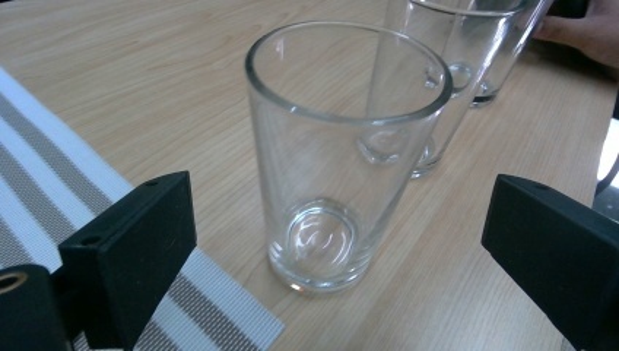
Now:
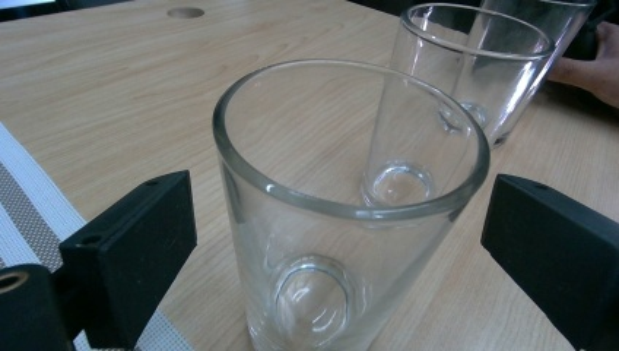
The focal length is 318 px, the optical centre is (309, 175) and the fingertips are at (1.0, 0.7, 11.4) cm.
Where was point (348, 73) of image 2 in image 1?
[349, 36]
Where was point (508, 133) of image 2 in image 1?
[497, 91]
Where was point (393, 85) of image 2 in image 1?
[386, 47]
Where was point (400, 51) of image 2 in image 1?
[392, 16]
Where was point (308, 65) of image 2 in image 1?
[317, 25]
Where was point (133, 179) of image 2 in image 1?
[157, 141]
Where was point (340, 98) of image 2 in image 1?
[340, 64]
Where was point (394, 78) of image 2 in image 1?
[387, 38]
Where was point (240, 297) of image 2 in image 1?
[260, 232]
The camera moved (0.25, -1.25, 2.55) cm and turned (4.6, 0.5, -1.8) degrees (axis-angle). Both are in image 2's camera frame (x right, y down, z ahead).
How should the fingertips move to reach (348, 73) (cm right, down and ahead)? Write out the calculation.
Same point in image 1: (349, 36)
Lens distortion: small
With the camera's turn undone = (349, 36) rotated by (-4.6, -0.5, 1.8) degrees = (349, 67)
Disparity in y = 67 - 73 = -6 px, too small to triangulate
Estimated depth ≈ 10.8 cm
Right of the camera = (x - centre x) × depth / focal length = (348 - 309) × 10.8 / 318 = 1.3 cm
Down from the camera = (y - centre y) × depth / focal length = (73 - 175) × 10.8 / 318 = -3.5 cm
Offset = (right, down, depth) - fingertips = (1.3, -3.5, 10.8) - (1.0, 0.7, 11.4) = (0.3, -4.2, -0.6) cm
Between the fingers? no
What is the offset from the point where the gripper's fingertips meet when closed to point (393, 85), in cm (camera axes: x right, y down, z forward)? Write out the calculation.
Same point in image 1: (386, 47)
Lens distortion: small
With the camera's turn undone = (386, 47) rotated by (-4.6, -0.5, 1.8) degrees = (384, 78)
Disparity in x = 384 - 393 = -9 px, too small to triangulate
Estimated depth ≈ 10.7 cm
Right of the camera = (x - centre x) × depth / focal length = (393 - 309) × 10.7 / 318 = 2.8 cm
Down from the camera = (y - centre y) × depth / focal length = (85 - 175) × 10.7 / 318 = -3.0 cm
Offset = (right, down, depth) - fingertips = (2.8, -3.0, 10.7) - (1.0, 0.7, 11.4) = (1.8, -3.7, -0.7) cm
Between the fingers? no
